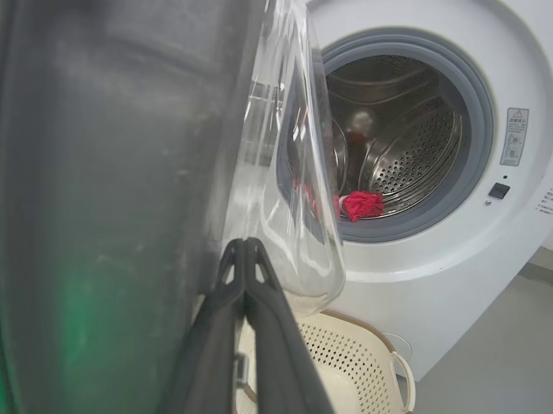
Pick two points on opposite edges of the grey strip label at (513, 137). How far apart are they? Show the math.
Real span ≈ 7.9 cm
Edge pixels: (510, 165), (518, 108)
Apparent span = √((518 - 510)² + (165 - 108)²) = 58 px
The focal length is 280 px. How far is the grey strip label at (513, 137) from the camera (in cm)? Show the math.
Distance = focal length · real span / apparent span = 280 · 7.9 / 58 = 38.1 cm
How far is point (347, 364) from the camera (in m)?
0.587
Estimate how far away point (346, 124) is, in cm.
73.6
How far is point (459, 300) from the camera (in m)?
0.479
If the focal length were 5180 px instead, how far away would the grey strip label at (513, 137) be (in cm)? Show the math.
Distance = focal length · real span / apparent span = 5180 · 7.9 / 58 = 705.6 cm
